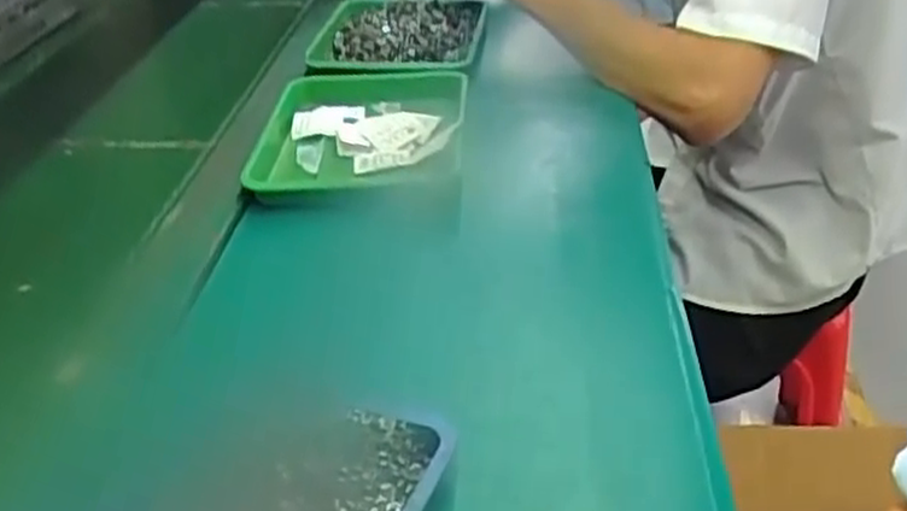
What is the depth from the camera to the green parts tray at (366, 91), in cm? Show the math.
Edge pixels: (242, 170), (459, 159)
True size across the view ~ 18.3 cm
Size in pixels = sqrt((459 - 242)**2 + (170 - 159)**2) = 217 px
Focal length ~ 900 px
Depth = focal length * true size / size in pixels = 900 * 18.3 / 217 = 75.9 cm
